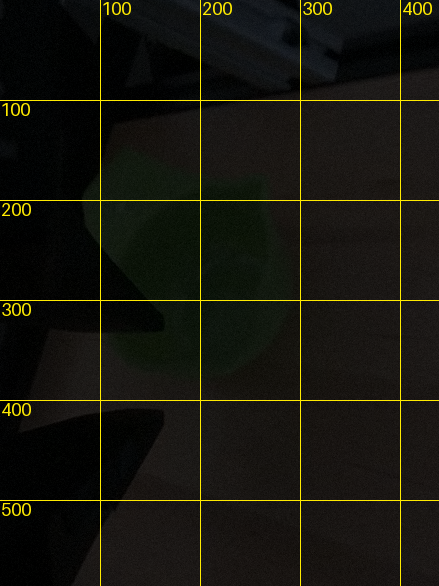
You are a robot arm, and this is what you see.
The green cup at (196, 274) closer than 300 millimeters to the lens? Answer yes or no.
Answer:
yes
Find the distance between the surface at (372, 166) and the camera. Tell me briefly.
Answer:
The surface at (372, 166) sits 137 millimeters from the camera.
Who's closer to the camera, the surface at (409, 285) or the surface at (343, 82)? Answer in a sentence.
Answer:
Comparing the surface at (409, 285) with the surface at (343, 82), the nearer to the camera is the surface at (409, 285).
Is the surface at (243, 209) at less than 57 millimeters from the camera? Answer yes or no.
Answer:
no
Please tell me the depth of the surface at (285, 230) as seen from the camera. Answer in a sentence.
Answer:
The surface at (285, 230) appears at a camera distance of 144 millimeters.
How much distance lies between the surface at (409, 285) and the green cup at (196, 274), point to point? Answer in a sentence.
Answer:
Measured in 3D, the distance from the surface at (409, 285) to the green cup at (196, 274) is 67 millimeters.
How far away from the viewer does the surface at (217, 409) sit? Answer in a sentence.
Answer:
In camera coordinates, the surface at (217, 409) has a depth of 132 millimeters.
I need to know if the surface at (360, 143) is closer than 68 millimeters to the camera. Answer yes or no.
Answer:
no
